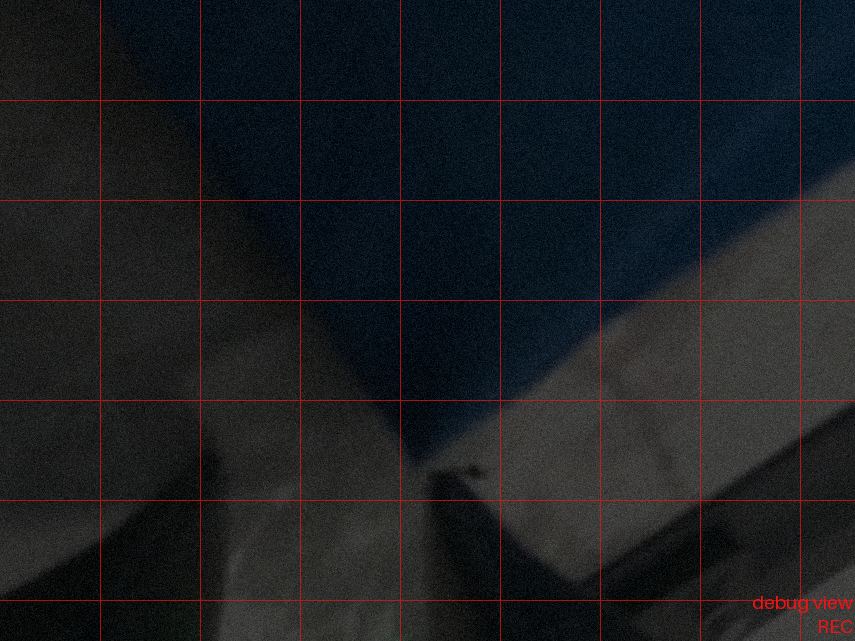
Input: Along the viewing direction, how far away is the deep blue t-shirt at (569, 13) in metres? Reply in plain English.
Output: Maybe 0.112 m.
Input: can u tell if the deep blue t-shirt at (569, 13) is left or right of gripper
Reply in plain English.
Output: That's right.
